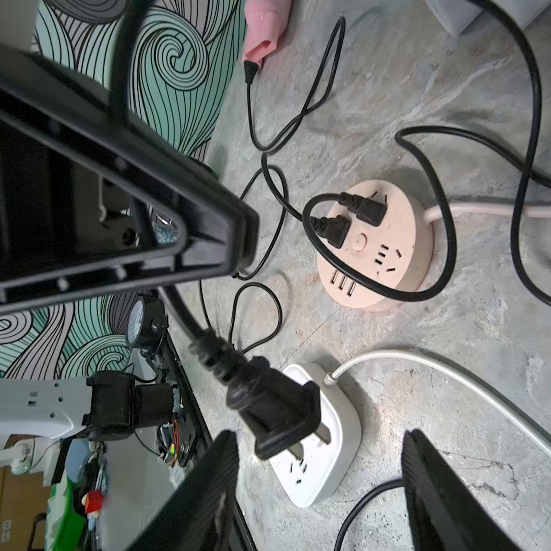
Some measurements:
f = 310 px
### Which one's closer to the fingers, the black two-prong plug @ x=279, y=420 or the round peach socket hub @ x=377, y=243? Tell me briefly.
I'd say the black two-prong plug.

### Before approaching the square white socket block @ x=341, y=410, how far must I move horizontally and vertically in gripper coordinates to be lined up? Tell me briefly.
Go 2.4 cm right and 13.1 cm down.

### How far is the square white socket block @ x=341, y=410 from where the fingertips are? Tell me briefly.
18.5 cm in a straight line.

